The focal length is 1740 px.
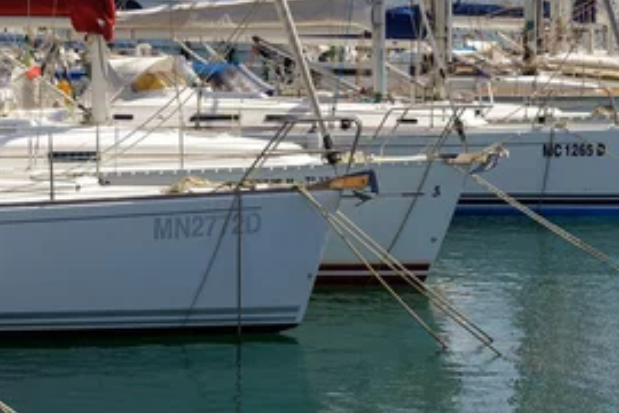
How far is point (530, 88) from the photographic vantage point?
123 feet

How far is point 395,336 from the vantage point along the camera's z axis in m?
19.8

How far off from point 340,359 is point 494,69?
23042 millimetres

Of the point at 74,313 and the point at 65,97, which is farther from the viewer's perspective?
the point at 65,97

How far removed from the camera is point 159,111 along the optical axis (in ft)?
82.6

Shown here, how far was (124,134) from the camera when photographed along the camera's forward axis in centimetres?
2280

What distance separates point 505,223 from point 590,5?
619 inches

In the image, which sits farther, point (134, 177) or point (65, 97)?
point (65, 97)

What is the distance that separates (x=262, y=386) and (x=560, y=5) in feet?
89.3

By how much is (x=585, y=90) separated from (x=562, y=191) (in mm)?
8107

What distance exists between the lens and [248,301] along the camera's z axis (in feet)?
59.7

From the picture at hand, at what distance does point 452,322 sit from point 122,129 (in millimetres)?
5626

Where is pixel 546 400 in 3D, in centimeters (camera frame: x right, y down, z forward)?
(231, 188, 1689)

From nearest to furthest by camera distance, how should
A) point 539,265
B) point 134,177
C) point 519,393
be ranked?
point 519,393
point 134,177
point 539,265

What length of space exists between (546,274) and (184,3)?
8.09m

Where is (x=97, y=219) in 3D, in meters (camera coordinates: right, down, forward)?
(-2.09, 0.12, 17.25)

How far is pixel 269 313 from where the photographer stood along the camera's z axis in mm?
18393

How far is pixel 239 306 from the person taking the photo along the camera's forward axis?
18151mm

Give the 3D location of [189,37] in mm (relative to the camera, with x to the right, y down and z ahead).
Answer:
(-1901, -2663, 27491)

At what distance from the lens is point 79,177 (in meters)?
19.3

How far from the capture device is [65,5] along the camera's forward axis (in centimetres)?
2297

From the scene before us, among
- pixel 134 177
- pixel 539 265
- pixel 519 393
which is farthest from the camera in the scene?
pixel 539 265

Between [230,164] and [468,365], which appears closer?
[468,365]
